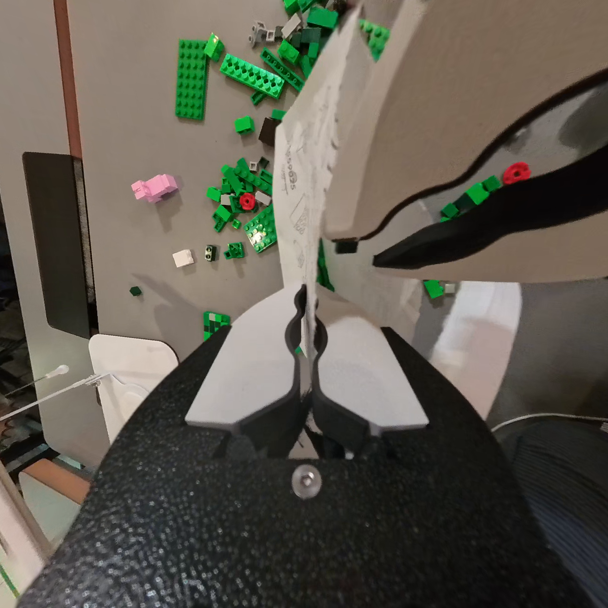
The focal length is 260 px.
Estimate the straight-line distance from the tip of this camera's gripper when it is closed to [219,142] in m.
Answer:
0.21

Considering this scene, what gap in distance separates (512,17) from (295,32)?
0.869 ft

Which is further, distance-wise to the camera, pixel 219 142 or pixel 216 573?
pixel 219 142

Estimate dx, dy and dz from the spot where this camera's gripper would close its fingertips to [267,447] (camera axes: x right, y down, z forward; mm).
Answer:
(-45, 182, 163)

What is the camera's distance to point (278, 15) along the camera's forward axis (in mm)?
219

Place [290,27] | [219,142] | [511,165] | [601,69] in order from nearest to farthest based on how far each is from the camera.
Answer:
[601,69], [511,165], [290,27], [219,142]

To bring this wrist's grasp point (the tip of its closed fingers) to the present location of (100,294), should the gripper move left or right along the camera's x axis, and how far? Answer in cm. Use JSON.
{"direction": "left", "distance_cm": 29.0}

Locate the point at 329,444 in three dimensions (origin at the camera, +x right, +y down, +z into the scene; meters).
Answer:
(0.029, 0.157, 0.287)

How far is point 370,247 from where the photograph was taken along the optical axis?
0.729 feet

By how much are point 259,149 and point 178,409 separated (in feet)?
0.84

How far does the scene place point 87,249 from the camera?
355 mm

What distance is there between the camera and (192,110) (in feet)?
0.84

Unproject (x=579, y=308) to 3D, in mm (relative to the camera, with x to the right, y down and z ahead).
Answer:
(216, 4, 200)

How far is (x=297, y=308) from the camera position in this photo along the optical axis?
10.6 cm

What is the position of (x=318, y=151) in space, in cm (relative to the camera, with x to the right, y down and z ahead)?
(0.6, -6.1, 10.2)

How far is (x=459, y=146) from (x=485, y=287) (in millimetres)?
188

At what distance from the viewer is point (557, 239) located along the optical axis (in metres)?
0.05

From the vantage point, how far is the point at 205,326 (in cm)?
31.0

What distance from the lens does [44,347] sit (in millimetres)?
433

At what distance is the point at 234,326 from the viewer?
0.10 meters

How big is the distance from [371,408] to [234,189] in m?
0.25

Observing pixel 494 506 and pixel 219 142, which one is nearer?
pixel 494 506

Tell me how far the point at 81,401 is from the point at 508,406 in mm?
605

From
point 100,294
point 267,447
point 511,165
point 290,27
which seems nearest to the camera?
point 511,165

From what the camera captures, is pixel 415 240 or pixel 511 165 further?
pixel 511 165

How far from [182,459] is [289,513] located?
27mm

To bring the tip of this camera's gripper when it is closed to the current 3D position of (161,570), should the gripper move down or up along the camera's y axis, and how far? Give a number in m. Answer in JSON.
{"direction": "down", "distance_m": 0.050}
